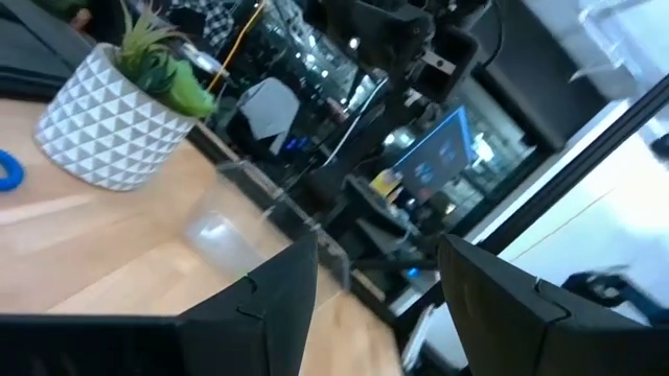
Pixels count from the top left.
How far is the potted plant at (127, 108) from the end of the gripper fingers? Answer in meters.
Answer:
Estimated at 0.36m.
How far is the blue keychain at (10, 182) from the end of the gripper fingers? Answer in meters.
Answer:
Estimated at 0.36m.
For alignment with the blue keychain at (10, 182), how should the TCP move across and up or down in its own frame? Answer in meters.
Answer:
You'd move 0.30m to the left and 0.04m down.
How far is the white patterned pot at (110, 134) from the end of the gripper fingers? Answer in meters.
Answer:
Estimated at 0.37m.
